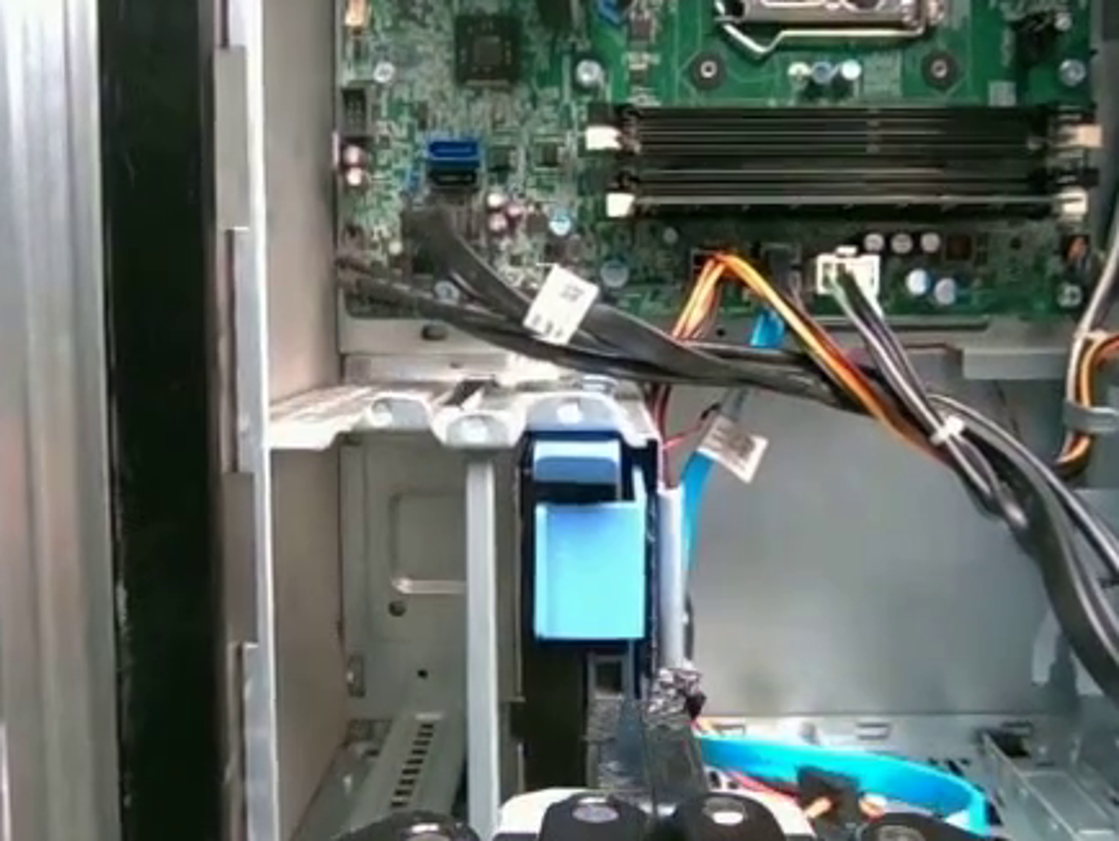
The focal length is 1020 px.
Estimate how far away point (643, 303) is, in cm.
33.2
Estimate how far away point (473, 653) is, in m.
0.200
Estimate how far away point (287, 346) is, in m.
0.280
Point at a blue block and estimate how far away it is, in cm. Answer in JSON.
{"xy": [586, 545], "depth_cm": 19.6}
